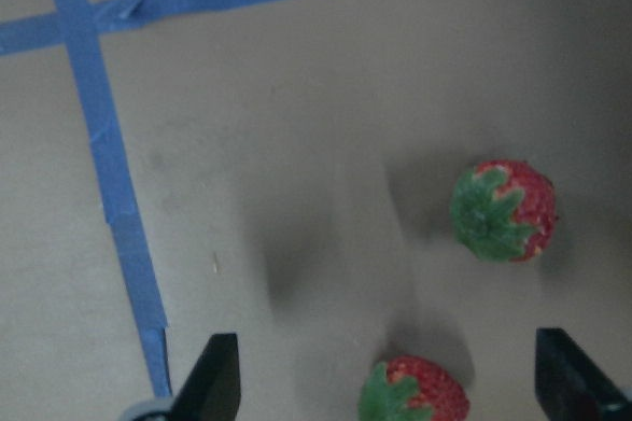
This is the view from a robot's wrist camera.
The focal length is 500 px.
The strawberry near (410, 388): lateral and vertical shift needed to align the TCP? 0.008 m to the right; 0.011 m down
